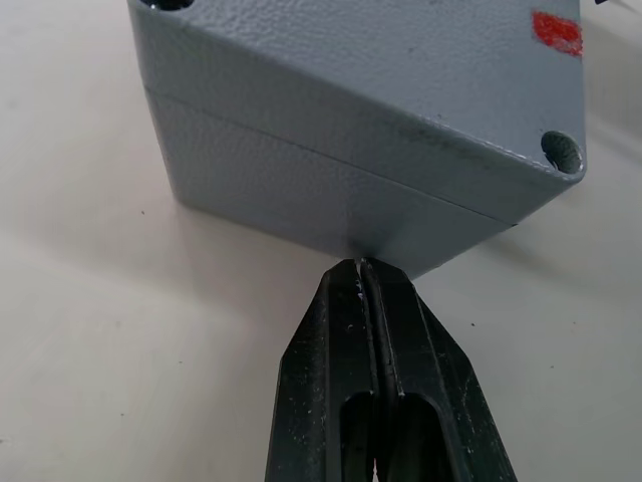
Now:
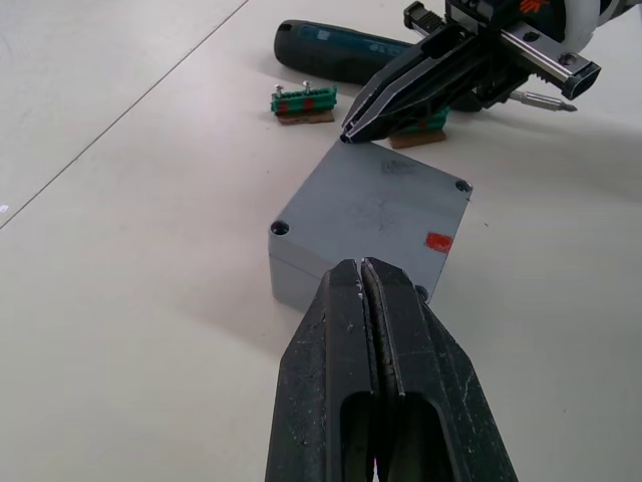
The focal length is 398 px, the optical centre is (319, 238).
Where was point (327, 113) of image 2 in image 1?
out of view
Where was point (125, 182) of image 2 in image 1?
out of view
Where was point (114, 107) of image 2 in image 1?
out of view
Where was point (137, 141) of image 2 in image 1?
out of view
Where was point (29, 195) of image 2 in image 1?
out of view
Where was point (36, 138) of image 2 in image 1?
out of view
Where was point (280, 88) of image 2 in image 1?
out of view
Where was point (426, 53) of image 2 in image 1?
out of view
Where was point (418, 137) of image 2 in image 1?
out of view
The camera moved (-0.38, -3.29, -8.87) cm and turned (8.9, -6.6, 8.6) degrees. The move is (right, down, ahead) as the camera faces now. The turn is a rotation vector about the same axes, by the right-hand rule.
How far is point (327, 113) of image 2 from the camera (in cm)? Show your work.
Same point in image 1: out of view, so can't triangulate
Estimated depth ≈ 28.4 cm
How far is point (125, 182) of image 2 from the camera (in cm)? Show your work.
Same point in image 1: out of view, so can't triangulate
Estimated depth ≈ 23.9 cm
